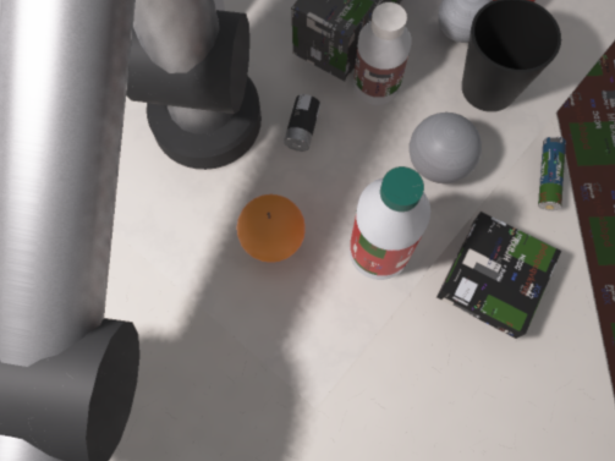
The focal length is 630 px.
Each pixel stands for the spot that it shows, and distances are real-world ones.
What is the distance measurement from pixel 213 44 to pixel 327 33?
0.15 metres

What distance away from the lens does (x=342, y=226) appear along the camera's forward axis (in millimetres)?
602

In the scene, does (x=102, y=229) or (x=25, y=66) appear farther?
(x=102, y=229)

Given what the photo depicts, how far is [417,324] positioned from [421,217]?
0.452ft

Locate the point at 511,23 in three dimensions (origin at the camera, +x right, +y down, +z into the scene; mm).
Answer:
(195, -198, 602)

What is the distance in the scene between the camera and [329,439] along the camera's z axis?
1.775 ft

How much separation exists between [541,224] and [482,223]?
0.07 meters

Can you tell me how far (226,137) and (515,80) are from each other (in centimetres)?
26.8

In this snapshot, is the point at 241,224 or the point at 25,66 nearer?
the point at 25,66

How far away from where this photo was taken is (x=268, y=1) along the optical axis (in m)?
0.69

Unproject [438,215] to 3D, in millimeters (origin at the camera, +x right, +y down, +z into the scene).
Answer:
(125, -14, 606)

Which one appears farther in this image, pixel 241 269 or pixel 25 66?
pixel 241 269

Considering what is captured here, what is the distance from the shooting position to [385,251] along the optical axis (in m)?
0.50

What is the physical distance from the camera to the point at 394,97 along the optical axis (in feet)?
2.11

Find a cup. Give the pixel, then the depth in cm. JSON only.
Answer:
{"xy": [509, 45], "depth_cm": 62.6}

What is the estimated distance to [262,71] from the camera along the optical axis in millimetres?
657

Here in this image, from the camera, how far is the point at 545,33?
0.58 m

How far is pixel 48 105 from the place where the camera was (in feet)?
0.98

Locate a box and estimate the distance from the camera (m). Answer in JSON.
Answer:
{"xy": [499, 275], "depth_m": 0.557}

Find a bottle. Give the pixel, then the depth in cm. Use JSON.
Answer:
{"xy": [382, 55], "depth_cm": 56.8}
